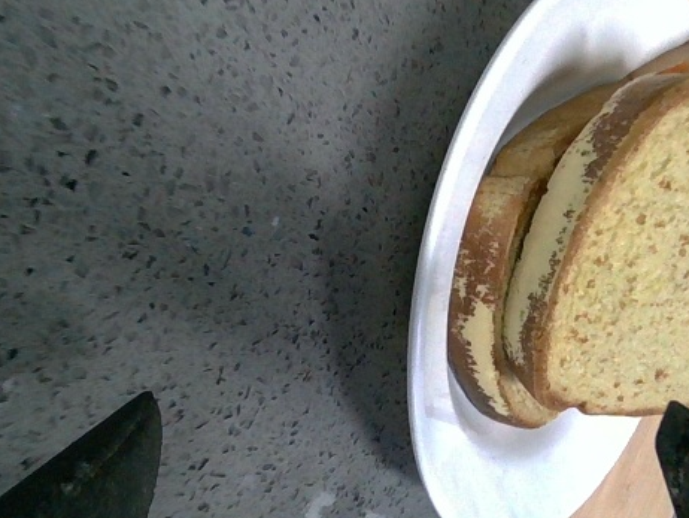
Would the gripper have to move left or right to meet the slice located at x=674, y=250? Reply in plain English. To line up with the slice located at x=674, y=250, the gripper must shift right.
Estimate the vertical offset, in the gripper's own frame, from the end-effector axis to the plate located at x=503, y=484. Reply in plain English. Viewed through the wrist-mounted camera, the plate located at x=503, y=484 is displaced vertically from the gripper's boresight by 8.8 cm down.
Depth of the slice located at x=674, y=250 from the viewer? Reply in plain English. The depth of the slice located at x=674, y=250 is 16.8 cm.
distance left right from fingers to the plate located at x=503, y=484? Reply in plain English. The side offset from the fingertips to the plate located at x=503, y=484 works out to 4.2 cm to the right.
